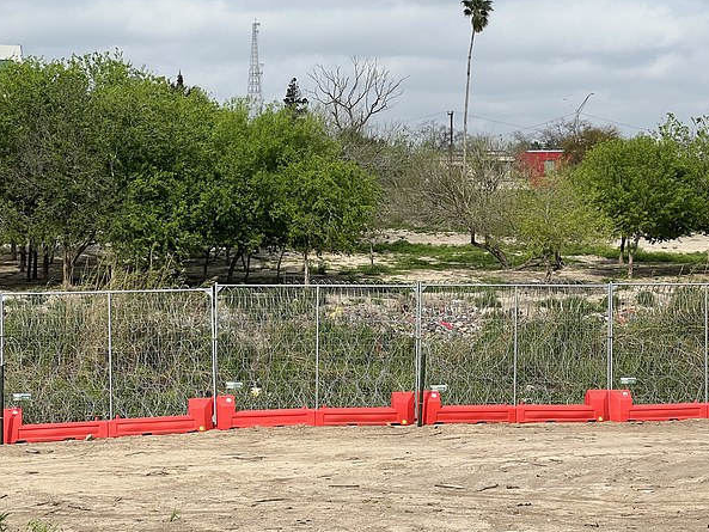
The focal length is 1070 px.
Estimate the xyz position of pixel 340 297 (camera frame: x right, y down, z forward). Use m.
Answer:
(-0.25, 0.54, 18.67)

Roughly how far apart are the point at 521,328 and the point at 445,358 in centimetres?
146

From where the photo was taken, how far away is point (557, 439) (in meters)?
16.6

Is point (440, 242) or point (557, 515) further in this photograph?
point (440, 242)

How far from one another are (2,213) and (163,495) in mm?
27706

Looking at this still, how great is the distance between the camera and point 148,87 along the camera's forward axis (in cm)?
4441

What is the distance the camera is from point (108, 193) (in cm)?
3766

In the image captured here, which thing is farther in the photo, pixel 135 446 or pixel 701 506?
pixel 135 446

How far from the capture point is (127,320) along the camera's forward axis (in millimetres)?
18257

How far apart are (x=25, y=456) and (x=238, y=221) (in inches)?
955

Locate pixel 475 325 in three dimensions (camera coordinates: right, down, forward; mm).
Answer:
(2194, 1087, 19536)

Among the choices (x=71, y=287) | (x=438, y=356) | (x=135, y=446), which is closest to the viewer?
(x=135, y=446)

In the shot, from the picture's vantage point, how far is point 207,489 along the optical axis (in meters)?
13.1

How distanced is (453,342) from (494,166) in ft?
127

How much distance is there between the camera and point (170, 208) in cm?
3757

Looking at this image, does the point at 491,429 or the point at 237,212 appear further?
the point at 237,212

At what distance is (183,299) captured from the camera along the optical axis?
18420 millimetres

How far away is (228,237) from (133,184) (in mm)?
3960

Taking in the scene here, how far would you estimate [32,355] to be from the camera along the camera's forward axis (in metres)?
18.0

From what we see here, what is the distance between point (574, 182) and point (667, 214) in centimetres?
437

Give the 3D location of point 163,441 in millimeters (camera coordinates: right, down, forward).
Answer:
(-2951, 2711, 16547)

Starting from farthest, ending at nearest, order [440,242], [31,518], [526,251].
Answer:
[440,242], [526,251], [31,518]

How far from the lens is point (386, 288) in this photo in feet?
62.2
